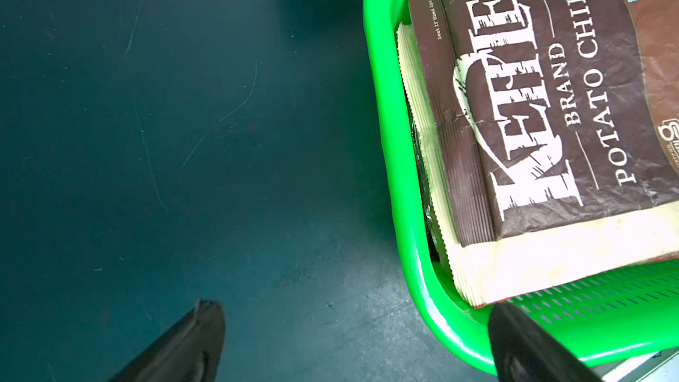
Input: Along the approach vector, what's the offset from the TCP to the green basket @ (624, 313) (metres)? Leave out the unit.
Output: 0.047
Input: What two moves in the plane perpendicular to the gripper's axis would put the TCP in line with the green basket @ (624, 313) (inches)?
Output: 6.2 to the right, 2.4 down
